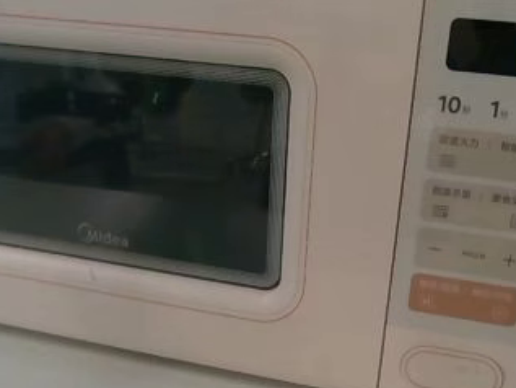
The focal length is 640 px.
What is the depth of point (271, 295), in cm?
37.7
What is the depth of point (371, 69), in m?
0.315
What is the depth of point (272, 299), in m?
0.377
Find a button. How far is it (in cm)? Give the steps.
Location: (433, 369)
Endpoints: (403, 365), (501, 379)
Span in the image = √((501 − 403)² + (379 − 365)²) = 99 px
Actual span ≈ 5.5 cm
Distance from the camera = focal length × actual span ÷ span in the image = 640 × 5.5 ÷ 99 = 35.6 cm
